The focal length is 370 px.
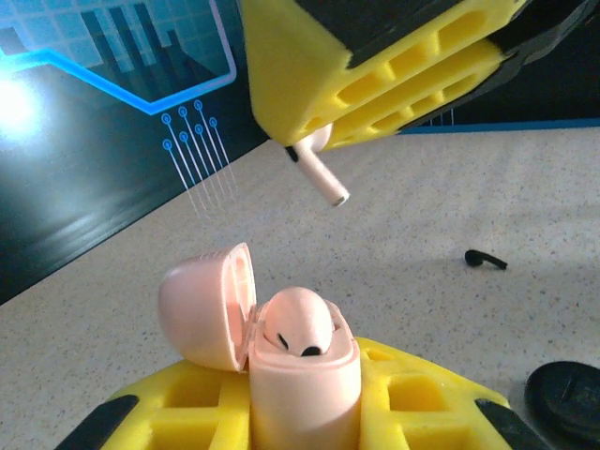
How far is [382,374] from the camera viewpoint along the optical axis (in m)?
0.07

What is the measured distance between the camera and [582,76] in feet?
1.63

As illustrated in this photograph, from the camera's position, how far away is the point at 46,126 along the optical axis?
1.573ft

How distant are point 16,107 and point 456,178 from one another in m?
0.55

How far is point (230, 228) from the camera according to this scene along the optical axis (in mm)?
481

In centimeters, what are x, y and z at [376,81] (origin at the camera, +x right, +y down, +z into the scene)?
(1.8, -3.3, 8.5)

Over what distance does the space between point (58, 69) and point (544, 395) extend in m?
0.61

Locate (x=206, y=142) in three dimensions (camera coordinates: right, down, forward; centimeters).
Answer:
(-17.5, -15.3, 68.5)

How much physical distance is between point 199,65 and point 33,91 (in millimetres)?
276

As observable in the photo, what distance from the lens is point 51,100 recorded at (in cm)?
48.1

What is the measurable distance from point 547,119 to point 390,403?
62.8cm

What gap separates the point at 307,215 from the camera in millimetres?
459

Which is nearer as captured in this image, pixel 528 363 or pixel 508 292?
pixel 528 363

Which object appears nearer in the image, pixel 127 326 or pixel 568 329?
pixel 568 329

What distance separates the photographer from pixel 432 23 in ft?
0.23

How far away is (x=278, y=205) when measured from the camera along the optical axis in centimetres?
50.4

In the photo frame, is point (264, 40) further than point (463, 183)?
No

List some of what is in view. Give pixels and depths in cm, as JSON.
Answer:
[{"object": "table", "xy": [422, 215], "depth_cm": 39.2}, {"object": "black case", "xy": [567, 398], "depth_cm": 17.8}]
